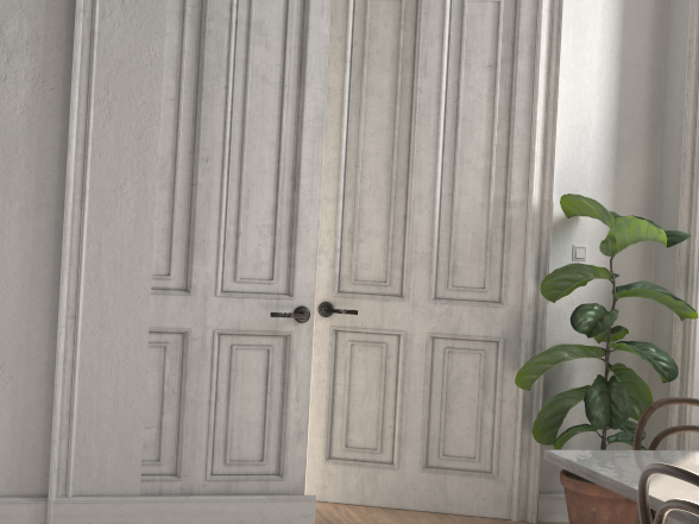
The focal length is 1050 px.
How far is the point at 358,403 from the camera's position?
545 centimetres

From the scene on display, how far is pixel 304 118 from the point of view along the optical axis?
4.96 meters

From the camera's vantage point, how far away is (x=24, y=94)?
4.54m

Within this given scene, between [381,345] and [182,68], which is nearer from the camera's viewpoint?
[182,68]

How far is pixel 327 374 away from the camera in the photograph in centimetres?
544

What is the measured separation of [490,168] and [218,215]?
1436 mm

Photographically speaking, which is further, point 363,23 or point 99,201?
point 363,23

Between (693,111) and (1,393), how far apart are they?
139 inches

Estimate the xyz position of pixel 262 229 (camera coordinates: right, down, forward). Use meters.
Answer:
(-0.41, -0.15, 4.95)

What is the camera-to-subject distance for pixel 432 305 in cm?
539

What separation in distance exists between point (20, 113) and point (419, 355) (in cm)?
229

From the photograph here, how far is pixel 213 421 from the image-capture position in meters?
4.90

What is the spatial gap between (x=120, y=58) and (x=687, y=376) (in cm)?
308

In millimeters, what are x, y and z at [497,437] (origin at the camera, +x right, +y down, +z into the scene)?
(732, 875, 5372)

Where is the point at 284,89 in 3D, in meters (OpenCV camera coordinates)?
(-0.31, -0.81, 4.94)

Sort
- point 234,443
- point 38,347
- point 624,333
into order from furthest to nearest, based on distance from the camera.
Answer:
1. point 624,333
2. point 234,443
3. point 38,347

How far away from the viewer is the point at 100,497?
470 centimetres

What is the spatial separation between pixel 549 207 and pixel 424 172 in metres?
0.64

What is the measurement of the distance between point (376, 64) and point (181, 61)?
3.62 feet

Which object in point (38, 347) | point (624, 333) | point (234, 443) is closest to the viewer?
point (38, 347)

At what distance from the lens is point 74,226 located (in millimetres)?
4622

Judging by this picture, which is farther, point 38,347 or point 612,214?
point 612,214

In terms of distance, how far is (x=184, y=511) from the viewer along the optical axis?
4.81 metres
